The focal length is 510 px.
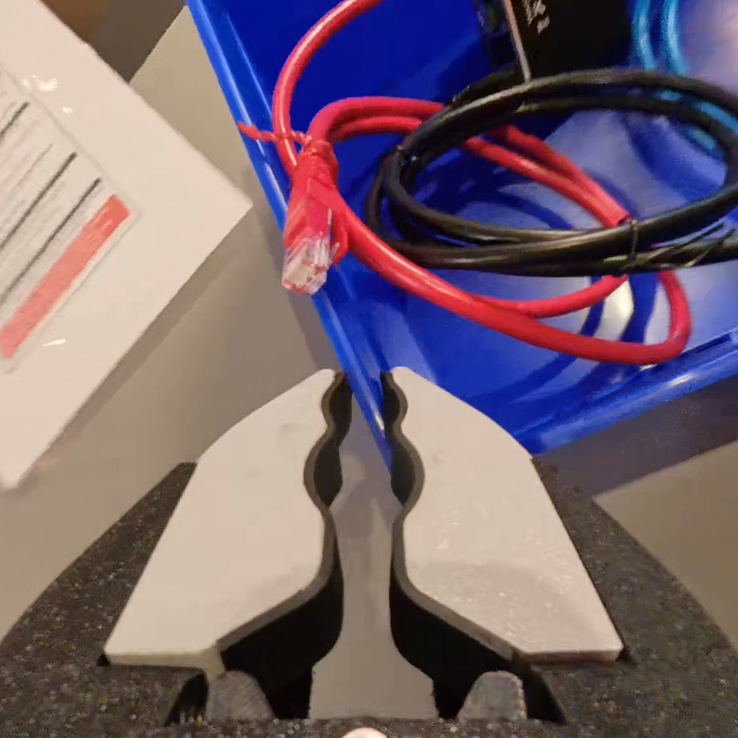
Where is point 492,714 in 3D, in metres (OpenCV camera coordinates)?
(0.014, 0.039, 0.053)

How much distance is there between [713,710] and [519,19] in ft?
0.648

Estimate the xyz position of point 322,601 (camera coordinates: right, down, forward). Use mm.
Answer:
(-6, 33, 67)

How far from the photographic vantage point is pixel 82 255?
0.305 meters

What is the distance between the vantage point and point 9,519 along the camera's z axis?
287mm

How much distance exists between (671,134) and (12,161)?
14.46 inches

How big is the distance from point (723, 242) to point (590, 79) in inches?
2.79

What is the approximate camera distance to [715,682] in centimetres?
5.7

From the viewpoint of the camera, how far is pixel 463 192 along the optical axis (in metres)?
0.237

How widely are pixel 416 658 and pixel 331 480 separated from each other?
40mm

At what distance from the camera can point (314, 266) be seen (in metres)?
0.122

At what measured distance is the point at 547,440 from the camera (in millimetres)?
139

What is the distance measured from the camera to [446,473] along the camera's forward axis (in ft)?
0.296

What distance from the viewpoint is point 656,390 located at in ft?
0.442

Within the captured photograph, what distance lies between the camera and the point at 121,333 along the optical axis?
28.7 cm

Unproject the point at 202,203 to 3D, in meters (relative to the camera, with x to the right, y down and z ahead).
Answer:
(-0.091, -0.087, 0.288)
